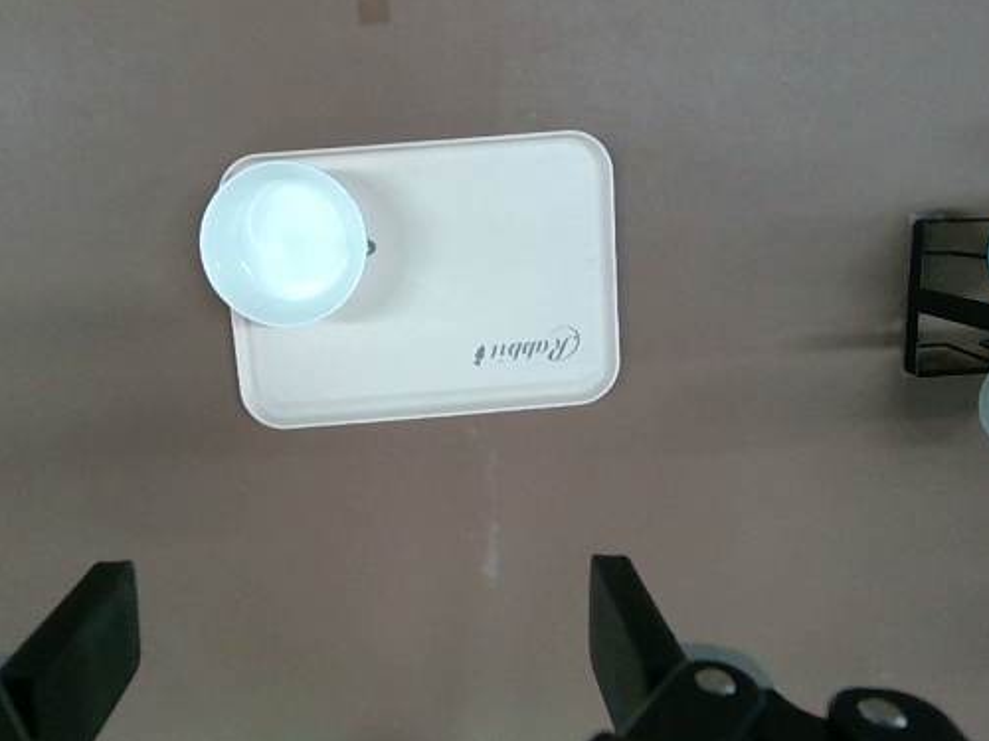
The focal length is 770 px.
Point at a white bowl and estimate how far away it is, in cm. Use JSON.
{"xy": [283, 230], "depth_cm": 58.3}
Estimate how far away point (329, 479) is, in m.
0.635
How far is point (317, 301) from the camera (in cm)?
58.0
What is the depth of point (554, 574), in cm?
65.5
